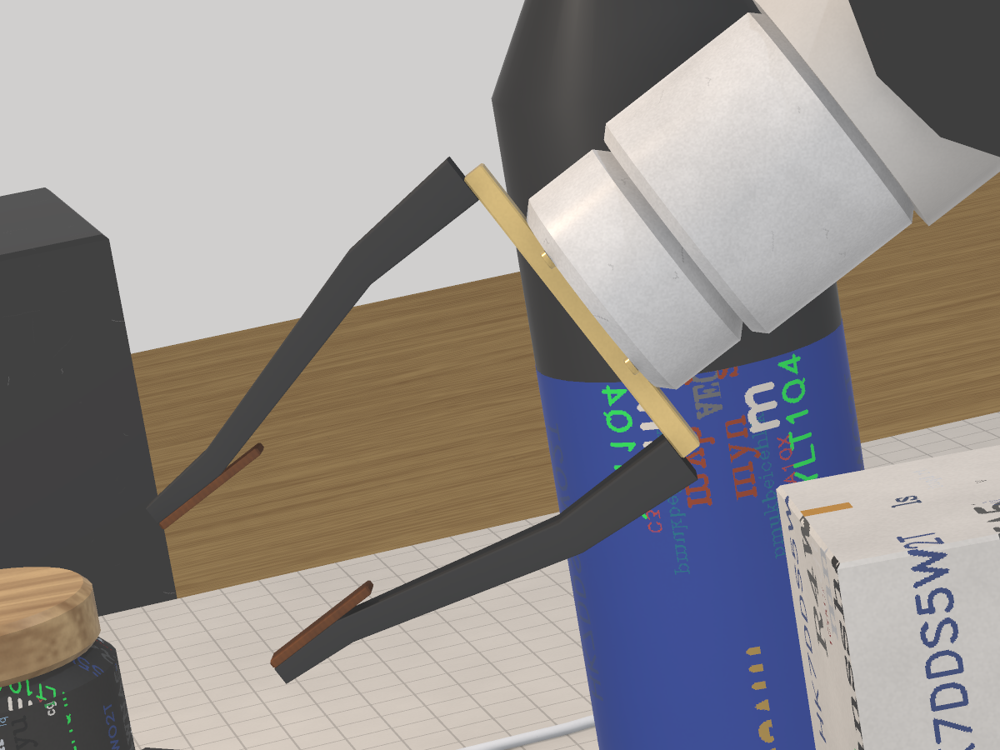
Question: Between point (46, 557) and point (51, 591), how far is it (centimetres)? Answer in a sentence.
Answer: The straight-line distance between point (51, 591) and point (46, 557) is 182.4 cm.

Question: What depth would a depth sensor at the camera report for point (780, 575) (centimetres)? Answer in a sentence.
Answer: The z-distance from the camera to point (780, 575) is 101.8 cm.

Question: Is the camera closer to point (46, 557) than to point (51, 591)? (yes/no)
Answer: No

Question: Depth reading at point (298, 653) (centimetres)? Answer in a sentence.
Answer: Point (298, 653) has a depth from the camera of 95.2 cm.

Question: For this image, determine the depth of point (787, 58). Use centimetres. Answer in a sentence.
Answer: The scene depth at point (787, 58) is 91.0 cm.

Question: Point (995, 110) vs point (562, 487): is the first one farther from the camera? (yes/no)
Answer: No

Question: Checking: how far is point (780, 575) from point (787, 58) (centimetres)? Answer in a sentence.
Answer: The real-world distance between point (780, 575) and point (787, 58) is approximately 17.2 cm.

